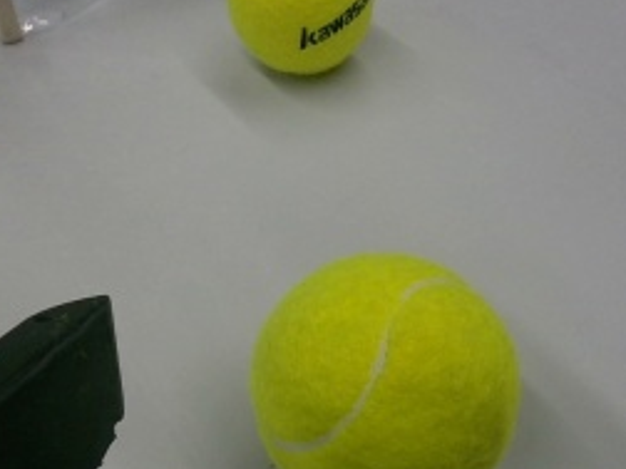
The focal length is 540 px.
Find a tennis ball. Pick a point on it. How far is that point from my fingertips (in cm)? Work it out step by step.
Where the fingertips would meet: pixel (376, 323), depth ≈ 11.2 cm
Tennis ball: pixel (383, 366), depth ≈ 11.0 cm
Forward = object depth - fingertip depth = 11.0 - 11.2 = -0.2 cm
Right of the fingertips ≈ 0.1 cm
Down from the fingertips ≈ 0.8 cm
Total distance = √(forward² + right² + down²) = √((-0.2)² + 0.1² + 0.8²) = 0.8 cm
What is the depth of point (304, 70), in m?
0.246
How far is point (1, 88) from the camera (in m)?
0.262
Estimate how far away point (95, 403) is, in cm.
8.1
